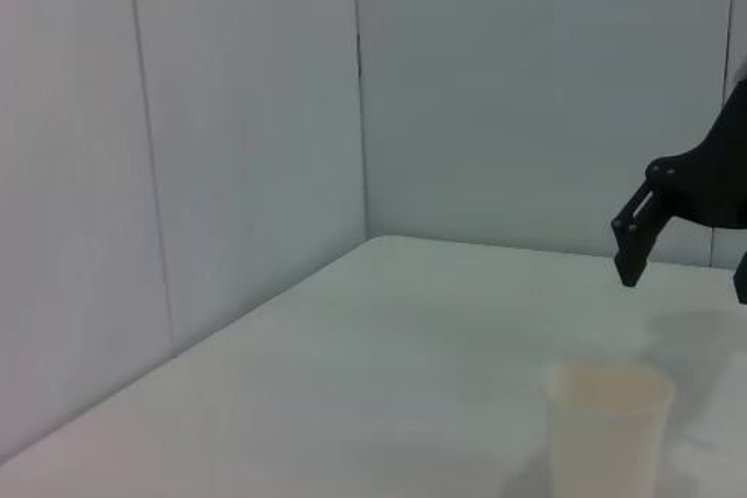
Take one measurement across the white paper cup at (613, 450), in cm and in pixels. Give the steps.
Real span ≈ 5.8 cm
Edges: (548, 450), (659, 450)
Apparent span = 659 − 548 = 111 px
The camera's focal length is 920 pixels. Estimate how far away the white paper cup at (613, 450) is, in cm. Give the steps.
Depth = focal length × real span ÷ apparent span = 920 × 5.8 ÷ 111 = 48.1 cm
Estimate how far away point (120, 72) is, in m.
0.637
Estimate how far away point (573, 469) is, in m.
0.486
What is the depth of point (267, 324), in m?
0.793
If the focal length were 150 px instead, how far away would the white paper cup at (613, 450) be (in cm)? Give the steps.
Depth = focal length × real span ÷ apparent span = 150 × 5.8 ÷ 111 = 7.8 cm
